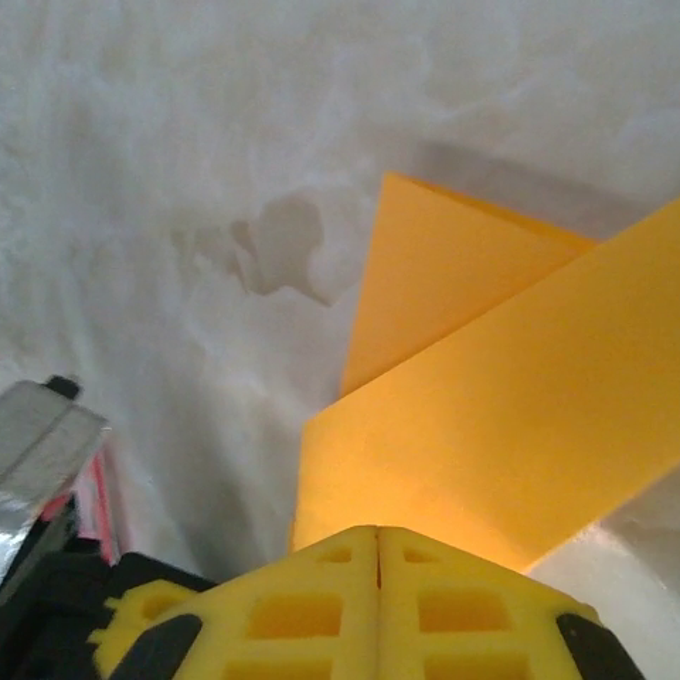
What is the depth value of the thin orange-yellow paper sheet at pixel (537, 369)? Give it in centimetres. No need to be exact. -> About 8 cm
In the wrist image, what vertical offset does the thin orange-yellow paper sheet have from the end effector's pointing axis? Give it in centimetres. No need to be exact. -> Up 3 cm
